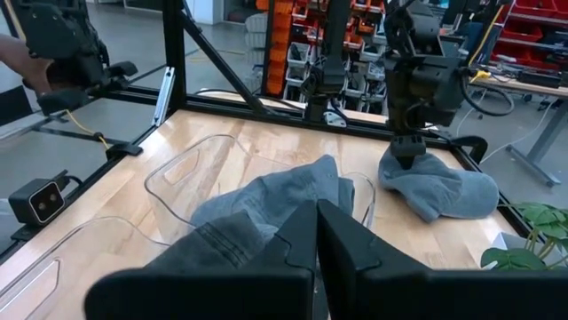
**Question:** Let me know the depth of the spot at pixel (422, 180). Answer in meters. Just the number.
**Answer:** 0.509

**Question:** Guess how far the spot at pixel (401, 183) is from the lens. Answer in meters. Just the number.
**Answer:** 0.512

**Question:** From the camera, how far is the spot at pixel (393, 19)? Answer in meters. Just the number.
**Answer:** 0.453

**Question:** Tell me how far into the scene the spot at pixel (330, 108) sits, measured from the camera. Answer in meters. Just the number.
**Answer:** 0.781

